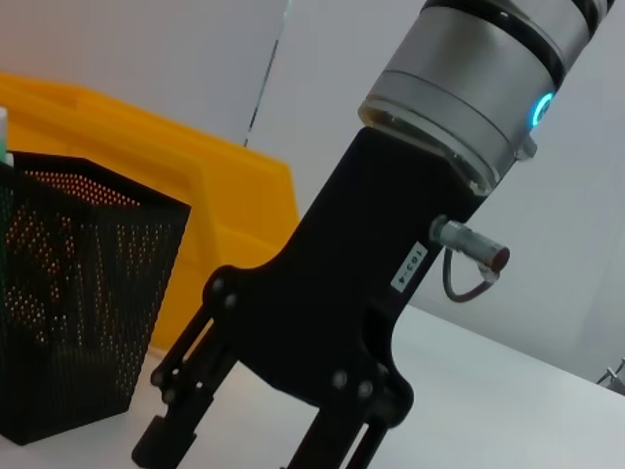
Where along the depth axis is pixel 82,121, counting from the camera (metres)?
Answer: 0.499 metres.
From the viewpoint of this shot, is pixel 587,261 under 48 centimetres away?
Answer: No.
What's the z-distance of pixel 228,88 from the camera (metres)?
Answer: 0.867 metres.
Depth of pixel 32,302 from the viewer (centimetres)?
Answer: 35.3 centimetres.
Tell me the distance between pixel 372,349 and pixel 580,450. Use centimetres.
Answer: 36.9 centimetres.
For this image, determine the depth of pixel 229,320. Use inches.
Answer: 11.1 inches.
